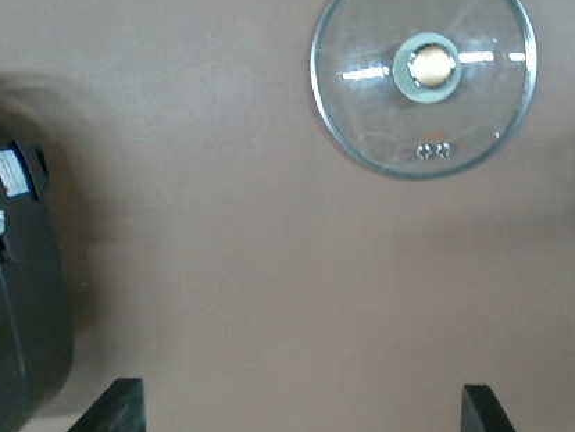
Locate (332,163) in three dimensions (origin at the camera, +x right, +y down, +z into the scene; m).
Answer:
(0.051, -0.059, 0.599)

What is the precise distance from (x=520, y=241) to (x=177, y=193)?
1.293 feet

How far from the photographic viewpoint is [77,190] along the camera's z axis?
0.635 meters

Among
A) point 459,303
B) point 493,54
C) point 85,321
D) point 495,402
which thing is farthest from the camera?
point 85,321

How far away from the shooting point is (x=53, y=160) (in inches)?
24.82

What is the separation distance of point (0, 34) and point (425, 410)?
2.119 feet

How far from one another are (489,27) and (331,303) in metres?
0.353

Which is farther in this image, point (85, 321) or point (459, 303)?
point (85, 321)

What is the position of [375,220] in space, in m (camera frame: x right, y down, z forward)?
(0.101, 0.005, 0.606)

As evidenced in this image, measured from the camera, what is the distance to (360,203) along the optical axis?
604 millimetres

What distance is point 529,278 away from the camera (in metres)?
0.598

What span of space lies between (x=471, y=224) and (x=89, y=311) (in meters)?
0.460

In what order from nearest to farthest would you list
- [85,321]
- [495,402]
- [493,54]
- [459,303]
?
[495,402]
[493,54]
[459,303]
[85,321]

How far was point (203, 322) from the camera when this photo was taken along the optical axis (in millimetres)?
651

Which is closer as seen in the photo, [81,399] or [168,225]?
[168,225]

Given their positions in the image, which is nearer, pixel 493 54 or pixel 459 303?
pixel 493 54

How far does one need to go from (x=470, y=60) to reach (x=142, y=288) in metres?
0.452

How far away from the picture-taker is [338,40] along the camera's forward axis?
1.876ft

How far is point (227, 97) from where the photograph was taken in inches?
23.54

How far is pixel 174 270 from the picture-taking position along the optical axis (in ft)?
2.106

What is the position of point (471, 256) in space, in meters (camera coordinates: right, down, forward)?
(0.211, 0.046, 0.601)

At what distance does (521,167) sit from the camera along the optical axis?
0.577 meters

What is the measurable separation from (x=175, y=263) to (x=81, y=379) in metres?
0.194
